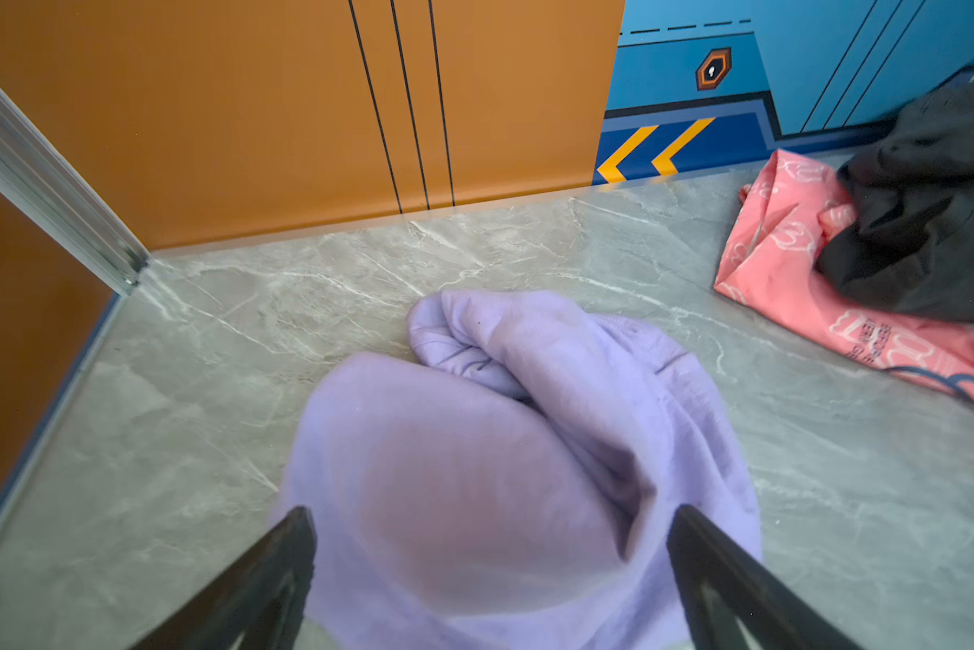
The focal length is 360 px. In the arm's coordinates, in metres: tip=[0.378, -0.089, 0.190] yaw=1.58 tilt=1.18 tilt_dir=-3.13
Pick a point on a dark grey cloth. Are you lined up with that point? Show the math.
Dark grey cloth: pixel (928, 255)
Where the gripper would land, going straight down: (496, 602)
Gap right in the image ≈ 0.327 m
Gap up in the image ≈ 0.183 m
Image right, in the arm's axes = (cos(yaw), sin(yaw)) = (cos(1.58), sin(1.58)) = (-0.009, 1.000)
Image up, in the arm's axes = (-sin(yaw), cos(yaw)) = (-1.000, -0.009)
Move = gap right × image right + gap up × image up = 0.327 × (-0.009, 1.000) + 0.183 × (-1.000, -0.009) = (-0.186, 0.325) m
Goal = tip + move = (0.378, -0.089) + (-0.186, 0.325) = (0.192, 0.236) m
Length of the move = √((-0.186)² + 0.325²) = 0.374 m
Lined up (within 0.02 m)? 0.374 ≥ 0.02, so no
